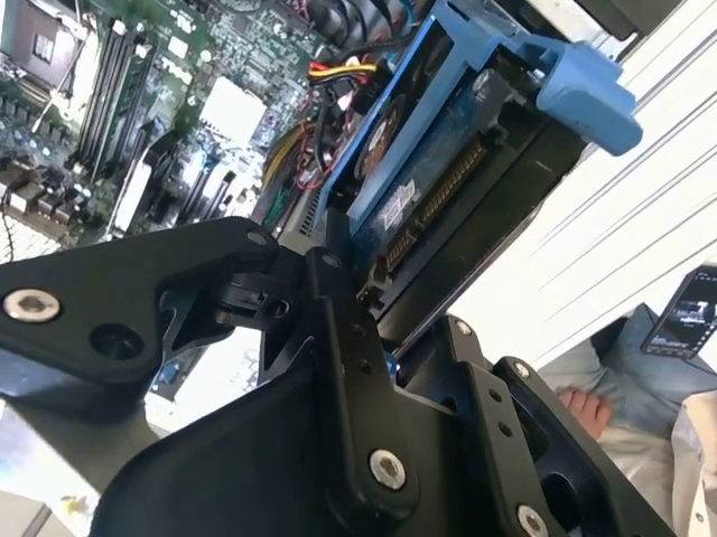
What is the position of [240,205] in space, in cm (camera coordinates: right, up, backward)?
(-11.4, 6.1, -43.0)

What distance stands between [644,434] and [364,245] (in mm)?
912

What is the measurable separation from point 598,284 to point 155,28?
480mm

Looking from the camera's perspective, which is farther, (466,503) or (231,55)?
(231,55)

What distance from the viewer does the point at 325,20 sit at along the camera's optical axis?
1.101 ft

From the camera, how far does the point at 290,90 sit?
365 mm

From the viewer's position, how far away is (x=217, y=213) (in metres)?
0.439

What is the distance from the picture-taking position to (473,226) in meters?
0.105

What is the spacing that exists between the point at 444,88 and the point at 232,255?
0.236 ft

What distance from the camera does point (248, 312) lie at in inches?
4.28

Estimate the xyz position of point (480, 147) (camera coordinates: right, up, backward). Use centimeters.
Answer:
(2.7, 2.7, -9.9)

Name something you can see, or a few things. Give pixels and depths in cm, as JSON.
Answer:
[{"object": "disk", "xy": [449, 169], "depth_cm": 10.6}]

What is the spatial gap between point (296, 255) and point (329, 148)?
0.213 meters

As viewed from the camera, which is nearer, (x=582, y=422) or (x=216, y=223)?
(x=216, y=223)

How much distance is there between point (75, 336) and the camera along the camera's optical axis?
0.206 feet

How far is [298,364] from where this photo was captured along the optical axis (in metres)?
0.089

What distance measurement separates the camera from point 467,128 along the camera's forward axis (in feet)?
0.346

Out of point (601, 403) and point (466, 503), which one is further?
point (601, 403)
